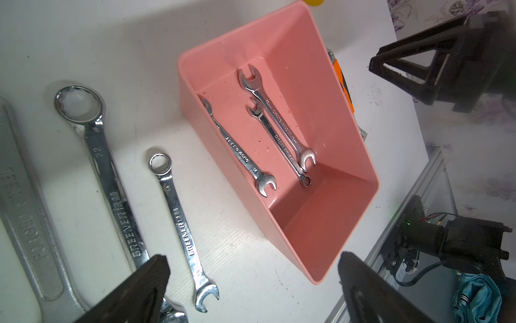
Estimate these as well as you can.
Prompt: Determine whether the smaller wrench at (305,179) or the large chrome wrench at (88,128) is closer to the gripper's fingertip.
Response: the large chrome wrench

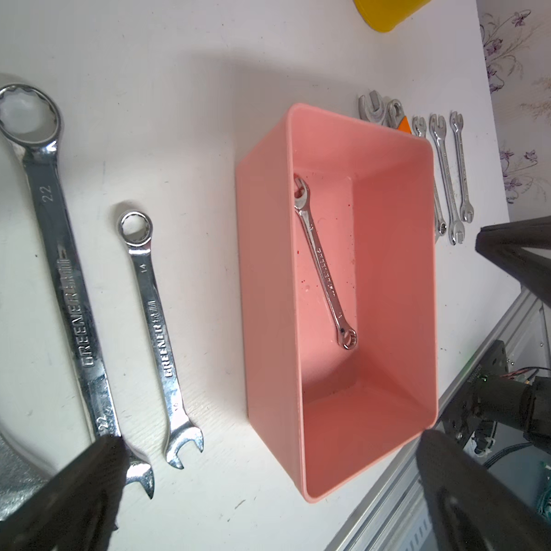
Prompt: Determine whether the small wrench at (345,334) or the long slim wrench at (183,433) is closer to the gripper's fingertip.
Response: the long slim wrench

